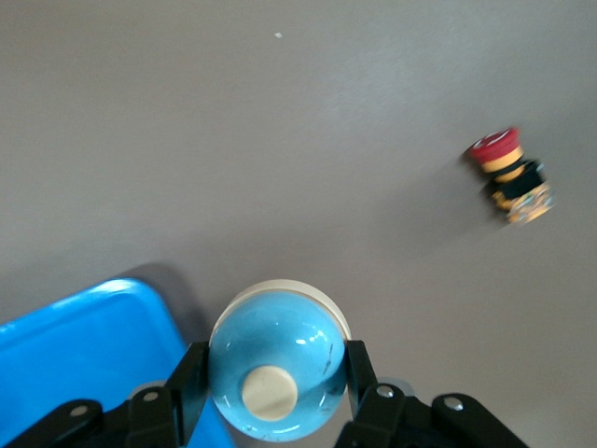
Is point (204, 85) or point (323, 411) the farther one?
point (204, 85)

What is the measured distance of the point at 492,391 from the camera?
355 millimetres

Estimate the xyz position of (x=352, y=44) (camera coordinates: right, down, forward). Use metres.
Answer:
(0.045, -0.157, 0.311)

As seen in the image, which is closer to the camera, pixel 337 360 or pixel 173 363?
pixel 337 360

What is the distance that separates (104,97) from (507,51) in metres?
0.356

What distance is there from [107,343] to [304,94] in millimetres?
296

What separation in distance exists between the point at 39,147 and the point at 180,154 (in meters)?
0.127

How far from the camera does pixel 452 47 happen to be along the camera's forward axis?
0.312m

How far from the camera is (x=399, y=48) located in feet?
1.022

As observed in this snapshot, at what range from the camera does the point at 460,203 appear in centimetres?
32.9

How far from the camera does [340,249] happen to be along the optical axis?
1.099 ft

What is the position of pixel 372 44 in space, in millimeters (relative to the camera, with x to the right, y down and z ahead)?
(62, -157, 311)

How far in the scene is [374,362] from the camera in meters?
0.350

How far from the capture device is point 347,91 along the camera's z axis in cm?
31.6

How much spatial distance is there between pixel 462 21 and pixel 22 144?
15.86 inches

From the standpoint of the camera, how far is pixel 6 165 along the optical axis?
0.323 metres

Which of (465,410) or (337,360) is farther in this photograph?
(337,360)

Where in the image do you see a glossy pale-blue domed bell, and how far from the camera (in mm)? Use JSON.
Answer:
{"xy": [278, 374], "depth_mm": 125}
